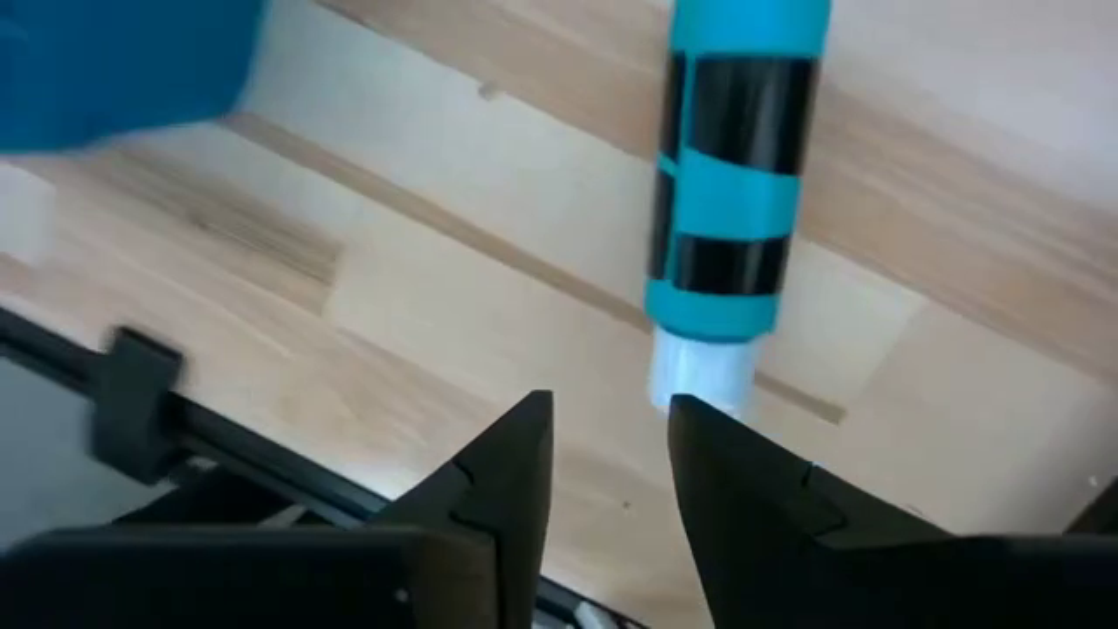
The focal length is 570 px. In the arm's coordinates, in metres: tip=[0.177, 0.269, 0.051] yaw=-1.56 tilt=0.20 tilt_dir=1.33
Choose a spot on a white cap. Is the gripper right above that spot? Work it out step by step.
White cap: pixel (701, 367)
Where the gripper would land: (635, 317)
Gap right in the image ≈ 0.018 m
Gap up in the image ≈ -0.003 m
Image right, in the arm's axes = (cos(yaw), sin(yaw)) = (cos(-1.56), sin(-1.56)) = (0.011, -1.000)
Image up, in the arm's axes = (-sin(yaw), cos(yaw)) = (1.000, 0.011)
Move = gap right × image right + gap up × image up = 0.018 × (0.011, -1.000) + (-0.003) × (1.000, 0.011) = (-0.003, -0.018) m
Target = tip + move = (0.177, 0.269) + (-0.003, -0.018) = (0.174, 0.251) m
Length of the move = √((-0.003)² + (-0.018)²) = 0.018 m
Lined up (within 0.02 m)? 0.018 < 0.02, so yes
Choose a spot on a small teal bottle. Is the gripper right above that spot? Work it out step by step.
Small teal bottle: pixel (746, 42)
Where the gripper would land: (635, 317)
Gap right in the image ≈ 0.022 m
Gap up in the image ≈ 0.069 m
Image right, in the arm's axes = (cos(yaw), sin(yaw)) = (cos(-1.56), sin(-1.56)) = (0.011, -1.000)
Image up, in the arm's axes = (-sin(yaw), cos(yaw)) = (1.000, 0.011)
Move = gap right × image right + gap up × image up = 0.022 × (0.011, -1.000) + 0.069 × (1.000, 0.011) = (0.069, -0.021) m
Target = tip + move = (0.177, 0.269) + (0.069, -0.021) = (0.246, 0.248) m
Length of the move = √(0.069² + (-0.021)²) = 0.072 m
Lined up (within 0.02 m)? 0.072 ≥ 0.02, so no
